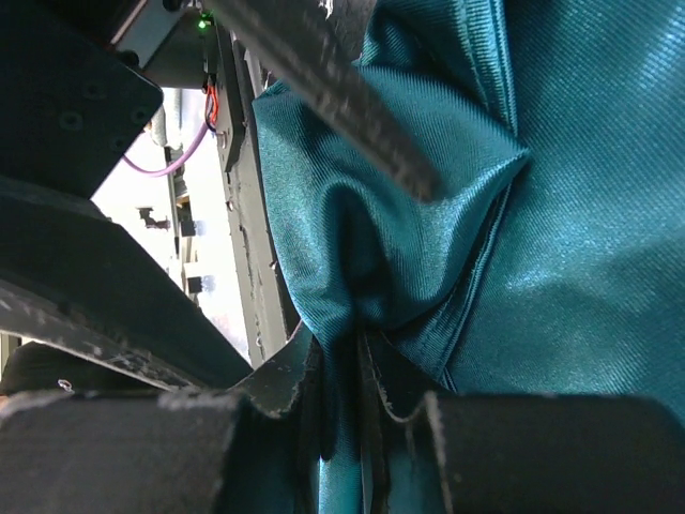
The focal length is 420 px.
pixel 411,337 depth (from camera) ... 0.121 metres
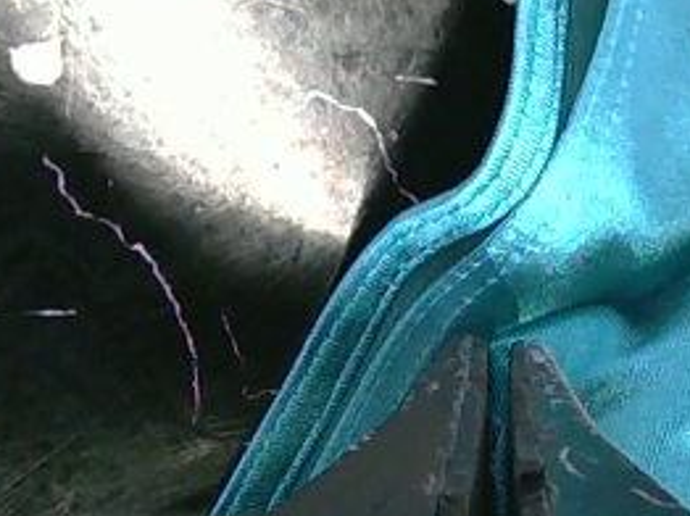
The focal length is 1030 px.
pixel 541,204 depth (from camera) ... 0.147 metres
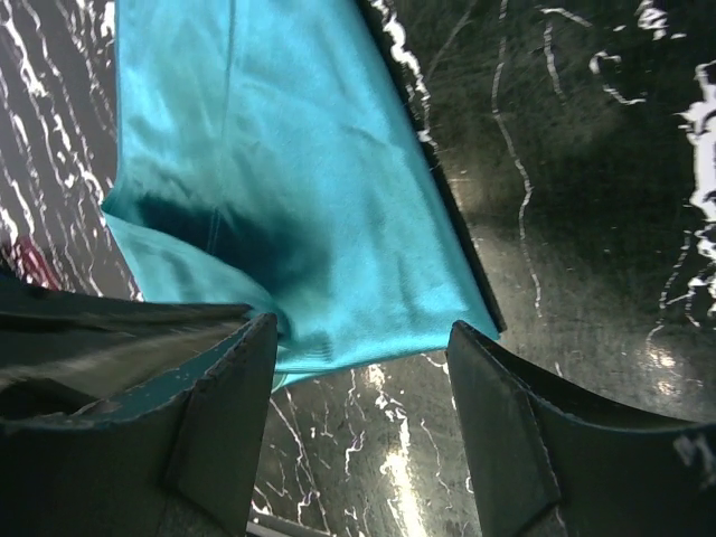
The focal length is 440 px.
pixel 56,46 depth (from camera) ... 0.321 metres
